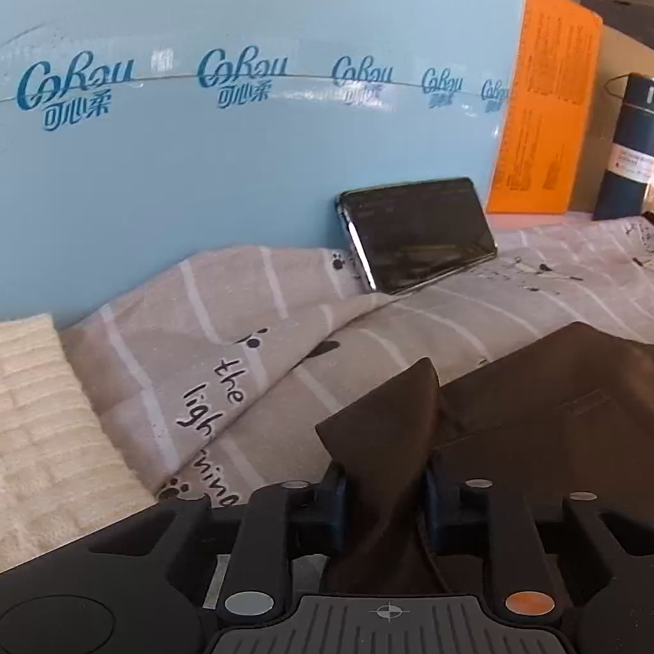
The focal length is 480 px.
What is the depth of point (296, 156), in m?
0.247
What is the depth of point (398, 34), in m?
0.258
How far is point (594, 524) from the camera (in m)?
0.080
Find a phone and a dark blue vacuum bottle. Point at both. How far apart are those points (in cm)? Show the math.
Phone: pixel (412, 234), depth ≈ 31.9 cm
Dark blue vacuum bottle: pixel (647, 98), depth ≈ 47.0 cm
Gap in the image plane ≈ 37.7 cm
Depth gap = 47.0 - 31.9 = 15.1 cm
Distance = √(gap in the image plane² + depth gap²) = √(37.7² + 15.1²) = 40.6 cm
